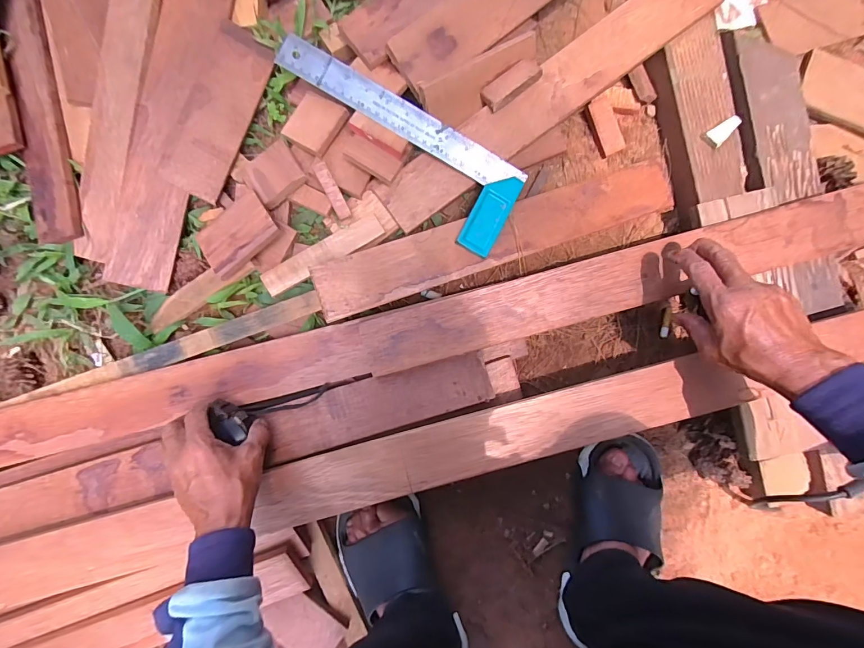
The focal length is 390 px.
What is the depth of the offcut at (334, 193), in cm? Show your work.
Opposite edges: (315, 158), (347, 219)
Real size ~ 8.0 cm
Size in pixels = sqrt((347 - 315)**2 + (219 - 158)**2) = 69 px
Depth = focal length * real size / size in pixels = 390 * 8.0 / 69 = 45.2 cm
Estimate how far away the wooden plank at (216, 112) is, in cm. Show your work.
Opposite edges: (250, 34), (181, 189)
Real size ~ 19.5 cm
Size in pixels = sqrt((250 - 181)**2 + (189 - 34)**2) = 170 px
Depth = focal length * real size / size in pixels = 390 * 19.5 / 170 = 44.7 cm
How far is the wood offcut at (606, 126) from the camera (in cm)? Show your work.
Opposite edges: (595, 98), (614, 153)
Real size ~ 7.3 cm
Size in pixels = sqrt((614 - 595)**2 + (153 - 98)**2) = 58 px
Depth = focal length * real size / size in pixels = 390 * 7.3 / 58 = 49.1 cm
